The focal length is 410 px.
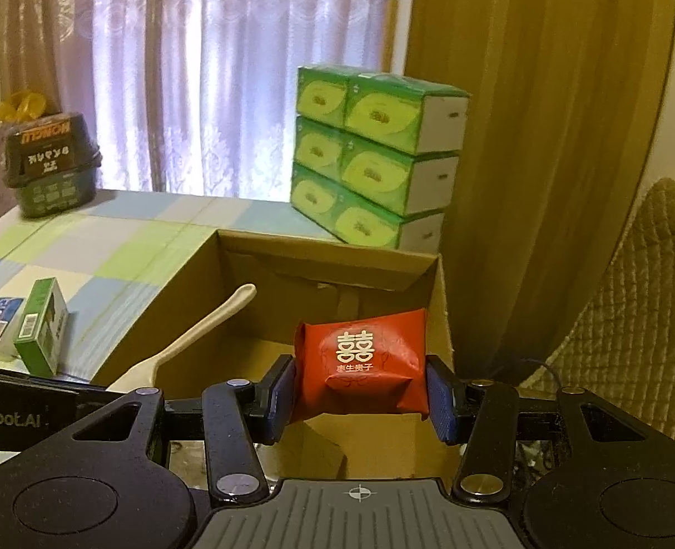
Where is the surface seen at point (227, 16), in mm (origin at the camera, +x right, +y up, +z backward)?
(-416, 940, -1286)

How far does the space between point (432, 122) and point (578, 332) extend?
0.548m

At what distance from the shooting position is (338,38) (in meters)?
1.298

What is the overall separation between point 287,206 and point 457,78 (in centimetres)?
37.0

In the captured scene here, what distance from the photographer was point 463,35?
0.564 m

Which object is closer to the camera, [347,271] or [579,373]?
[347,271]

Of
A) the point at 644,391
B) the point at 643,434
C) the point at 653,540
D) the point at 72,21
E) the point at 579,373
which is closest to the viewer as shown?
the point at 653,540

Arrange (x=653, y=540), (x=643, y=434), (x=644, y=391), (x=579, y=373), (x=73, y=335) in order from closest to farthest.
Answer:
(x=653, y=540) → (x=643, y=434) → (x=73, y=335) → (x=644, y=391) → (x=579, y=373)

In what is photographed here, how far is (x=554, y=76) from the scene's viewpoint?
578mm

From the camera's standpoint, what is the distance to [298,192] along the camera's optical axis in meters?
0.698

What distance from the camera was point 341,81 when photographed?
537 mm

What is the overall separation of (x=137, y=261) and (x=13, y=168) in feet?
1.124

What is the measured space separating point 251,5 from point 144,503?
5.280ft

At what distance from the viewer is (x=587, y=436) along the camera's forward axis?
0.064 meters

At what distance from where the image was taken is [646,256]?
562mm

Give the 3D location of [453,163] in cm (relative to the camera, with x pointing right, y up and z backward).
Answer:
(15.5, 14.8, -53.0)

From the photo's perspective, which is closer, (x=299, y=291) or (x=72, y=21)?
(x=299, y=291)

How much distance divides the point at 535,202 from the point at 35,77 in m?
2.055

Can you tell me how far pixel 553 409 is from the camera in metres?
0.082

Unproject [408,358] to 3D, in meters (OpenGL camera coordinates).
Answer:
(0.023, -0.028, -0.134)

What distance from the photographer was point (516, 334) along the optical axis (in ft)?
2.889

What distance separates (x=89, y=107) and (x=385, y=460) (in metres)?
1.780
